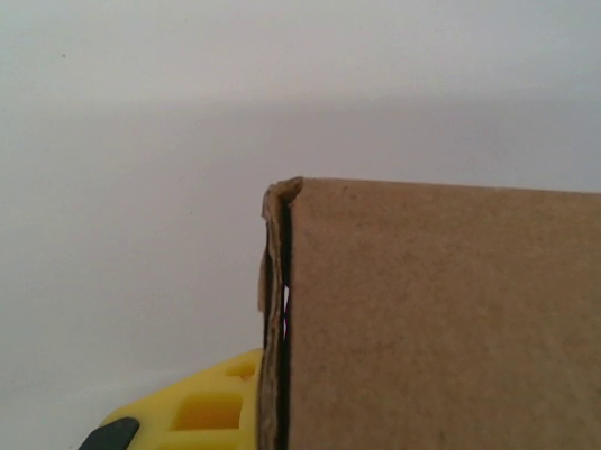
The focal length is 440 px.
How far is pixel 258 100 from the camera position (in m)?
0.266

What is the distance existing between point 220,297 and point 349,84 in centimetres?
16.3

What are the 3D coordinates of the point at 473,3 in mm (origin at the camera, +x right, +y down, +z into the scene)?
(137, -176, 348)

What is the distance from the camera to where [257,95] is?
26.7 cm

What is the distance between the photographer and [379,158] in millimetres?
268

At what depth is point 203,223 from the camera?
227 mm

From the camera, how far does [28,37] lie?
24.9 cm

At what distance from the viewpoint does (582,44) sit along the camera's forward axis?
13.99 inches

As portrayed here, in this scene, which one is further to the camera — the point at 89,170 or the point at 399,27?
the point at 399,27

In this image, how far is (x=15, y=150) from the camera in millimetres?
220

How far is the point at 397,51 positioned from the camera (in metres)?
0.308

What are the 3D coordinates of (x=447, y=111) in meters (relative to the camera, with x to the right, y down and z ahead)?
(0.098, -0.076, 0.295)

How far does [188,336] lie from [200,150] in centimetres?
10.1

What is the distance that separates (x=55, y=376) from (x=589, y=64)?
0.413 metres

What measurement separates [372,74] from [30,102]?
209mm

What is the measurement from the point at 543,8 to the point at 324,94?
226mm

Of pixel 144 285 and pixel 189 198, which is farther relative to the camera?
pixel 189 198

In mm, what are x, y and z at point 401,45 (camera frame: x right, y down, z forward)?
(72, -128, 312)

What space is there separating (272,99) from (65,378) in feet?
0.609

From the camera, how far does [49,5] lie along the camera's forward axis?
10.32 inches

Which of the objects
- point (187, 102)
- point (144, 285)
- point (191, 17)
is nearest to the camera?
point (144, 285)

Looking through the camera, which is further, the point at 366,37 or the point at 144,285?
the point at 366,37

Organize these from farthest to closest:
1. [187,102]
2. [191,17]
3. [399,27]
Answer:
[399,27] > [191,17] > [187,102]
